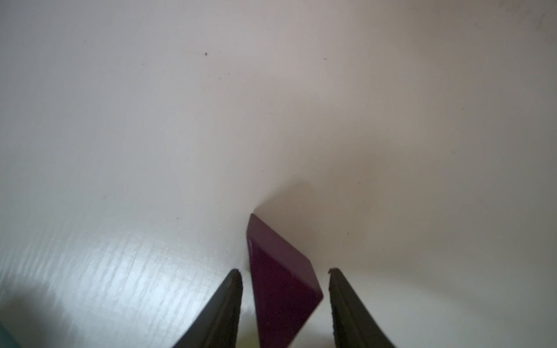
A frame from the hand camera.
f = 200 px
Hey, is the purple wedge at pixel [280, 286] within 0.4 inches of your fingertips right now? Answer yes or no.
no
